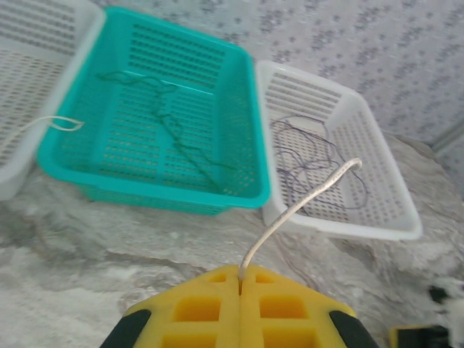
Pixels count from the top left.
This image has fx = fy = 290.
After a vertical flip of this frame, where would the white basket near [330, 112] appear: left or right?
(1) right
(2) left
1
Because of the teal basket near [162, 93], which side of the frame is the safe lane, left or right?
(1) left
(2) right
2
